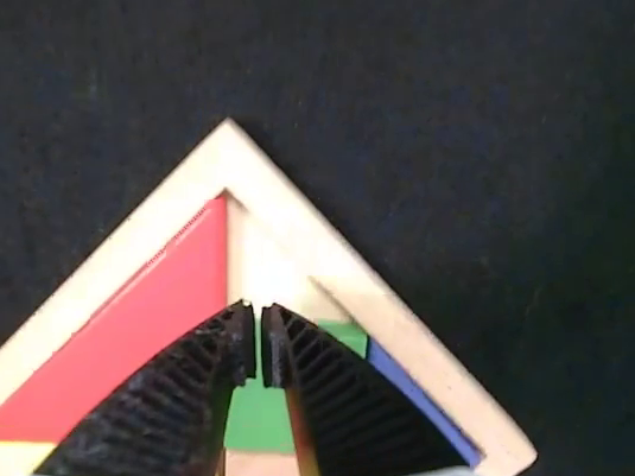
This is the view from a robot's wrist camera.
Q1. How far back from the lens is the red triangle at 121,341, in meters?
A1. About 0.137 meters.

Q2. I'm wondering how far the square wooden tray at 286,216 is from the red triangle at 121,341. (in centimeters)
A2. Around 5.4 centimeters.

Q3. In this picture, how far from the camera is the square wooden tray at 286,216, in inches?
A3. About 5.2 inches.

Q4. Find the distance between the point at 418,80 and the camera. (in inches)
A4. Depth: 5.1 inches.

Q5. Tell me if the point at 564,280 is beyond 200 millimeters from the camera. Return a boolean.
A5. False

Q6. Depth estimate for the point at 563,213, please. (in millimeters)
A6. Somewhere near 140 millimeters.

